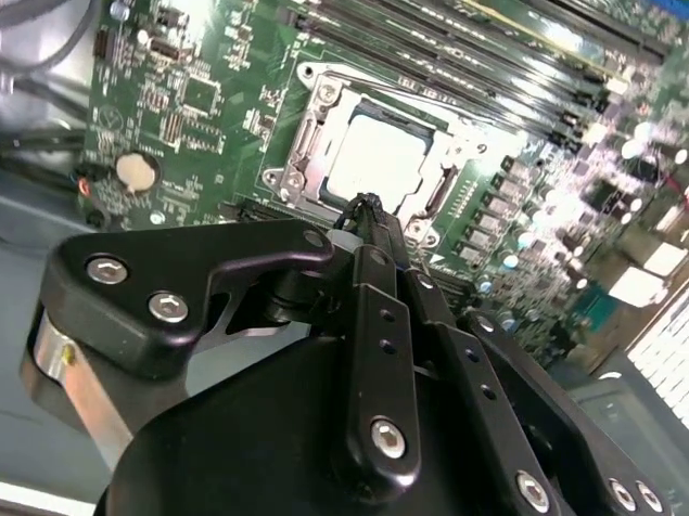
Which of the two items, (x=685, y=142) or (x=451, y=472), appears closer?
(x=451, y=472)

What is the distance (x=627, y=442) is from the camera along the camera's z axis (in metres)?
0.197

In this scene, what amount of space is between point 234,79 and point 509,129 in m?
0.138

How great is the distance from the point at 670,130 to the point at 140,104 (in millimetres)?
267

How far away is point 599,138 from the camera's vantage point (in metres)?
0.199

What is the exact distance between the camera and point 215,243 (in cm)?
9.4

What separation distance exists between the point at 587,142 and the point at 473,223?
0.067 m

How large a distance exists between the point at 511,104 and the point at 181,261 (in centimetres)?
18.4

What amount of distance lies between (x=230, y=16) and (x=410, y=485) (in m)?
0.205

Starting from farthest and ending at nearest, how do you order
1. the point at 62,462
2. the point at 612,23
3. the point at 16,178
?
the point at 16,178, the point at 612,23, the point at 62,462

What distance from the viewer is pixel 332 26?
193 millimetres

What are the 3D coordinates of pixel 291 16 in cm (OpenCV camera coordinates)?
(-2.4, -10.9, 19.2)

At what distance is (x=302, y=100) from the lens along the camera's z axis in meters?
0.211

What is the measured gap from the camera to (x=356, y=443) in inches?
2.43

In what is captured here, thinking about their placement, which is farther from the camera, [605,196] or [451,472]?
[605,196]

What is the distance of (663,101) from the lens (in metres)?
0.208

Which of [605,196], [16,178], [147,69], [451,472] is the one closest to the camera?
[451,472]

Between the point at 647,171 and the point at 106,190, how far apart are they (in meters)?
0.284

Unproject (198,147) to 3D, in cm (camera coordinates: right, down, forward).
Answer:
(-7.7, -5.8, 22.3)

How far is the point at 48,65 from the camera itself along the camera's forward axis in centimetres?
22.0

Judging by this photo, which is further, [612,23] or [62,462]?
[612,23]

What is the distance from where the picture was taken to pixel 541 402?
3.95 inches

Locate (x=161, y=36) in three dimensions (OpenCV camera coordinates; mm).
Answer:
(-82, -100, 190)
